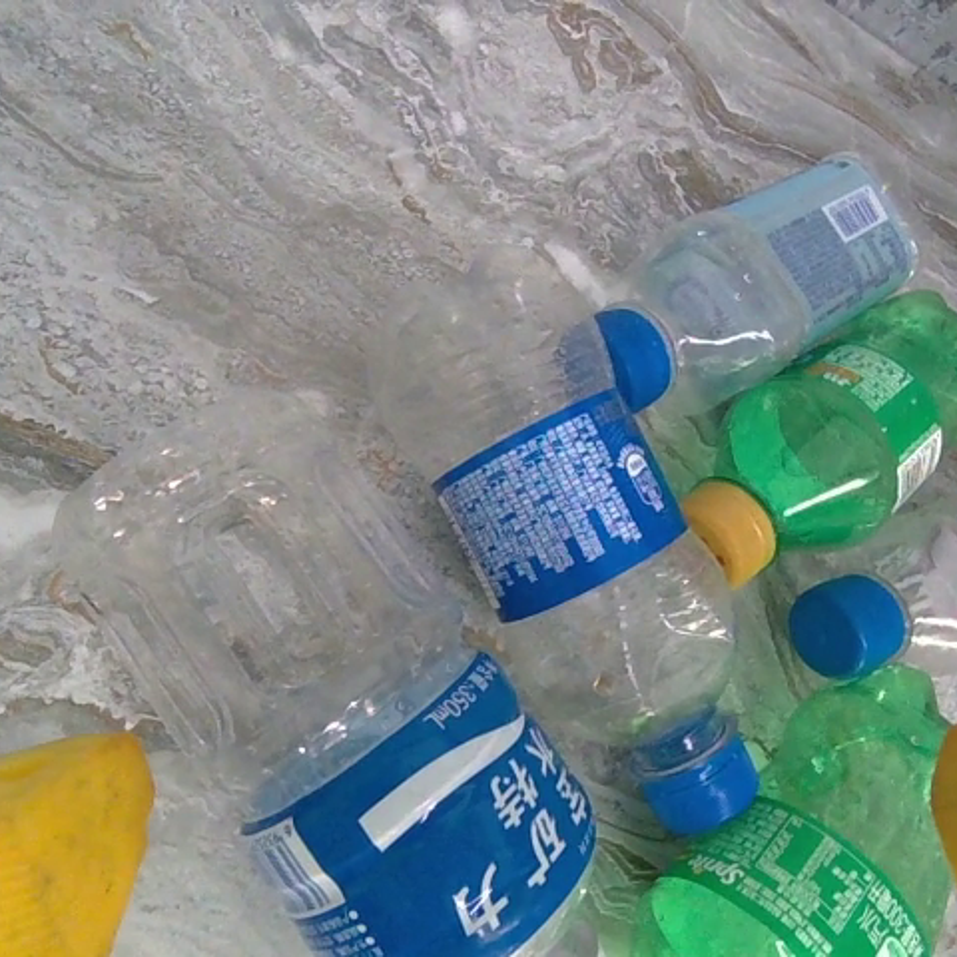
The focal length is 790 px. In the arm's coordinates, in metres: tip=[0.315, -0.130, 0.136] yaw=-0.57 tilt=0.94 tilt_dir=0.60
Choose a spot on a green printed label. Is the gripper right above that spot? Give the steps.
Green printed label: at (896, 397)
Going straight down, the gripper lands at: (386, 782)
Offset right in the image ≈ 0.155 m
Offset up in the image ≈ 0.114 m
Image right, in the arm's axes = (cos(yaw), sin(yaw)) = (cos(-0.57), sin(-0.57)) = (0.842, -0.540)
Image up, in the arm's axes = (-sin(yaw), cos(yaw)) = (0.540, 0.842)
Move = offset right × image right + offset up × image up = 0.155 × (0.842, -0.540) + 0.114 × (0.540, 0.842) = (0.192, 0.012) m
Goal = tip + move = (0.315, -0.130) + (0.192, 0.012) = (0.507, -0.118) m
Distance to move = √(0.192² + 0.012²) = 0.192 m
Lined up (within 0.02 m)? 0.192 ≥ 0.02, so no
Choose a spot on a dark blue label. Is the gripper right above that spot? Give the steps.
Dark blue label: at (451, 838)
Going straight down, the gripper lands at: (386, 782)
Offset right in the image ≈ 0.013 m
Offset up in the image ≈ -0.009 m
Image right, in the arm's axes = (cos(yaw), sin(yaw)) = (cos(-0.57), sin(-0.57)) = (0.842, -0.540)
Image up, in the arm's axes = (-sin(yaw), cos(yaw)) = (0.540, 0.842)
Move = offset right × image right + offset up × image up = 0.013 × (0.842, -0.540) + (-0.009) × (0.540, 0.842) = (0.006, -0.015) m
Goal = tip + move = (0.315, -0.130) + (0.006, -0.015) = (0.321, -0.145) m
Distance to move = √(0.006² + (-0.015)²) = 0.016 m
Lined up (within 0.02 m)? 0.016 < 0.02, so yes
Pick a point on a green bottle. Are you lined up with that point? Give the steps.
Green bottle: at (838, 439)
Going straight down, the gripper lands at: (386, 782)
Offset right in the image ≈ 0.134 m
Offset up in the image ≈ 0.097 m
Image right, in the arm's axes = (cos(yaw), sin(yaw)) = (cos(-0.57), sin(-0.57)) = (0.842, -0.540)
Image up, in the arm's axes = (-sin(yaw), cos(yaw)) = (0.540, 0.842)
Move = offset right × image right + offset up × image up = 0.134 × (0.842, -0.540) + 0.097 × (0.540, 0.842) = (0.165, 0.009) m
Goal = tip + move = (0.315, -0.130) + (0.165, 0.009) = (0.480, -0.121) m
Distance to move = √(0.165² + 0.009²) = 0.165 m
Lined up (within 0.02 m)? 0.165 ≥ 0.02, so no
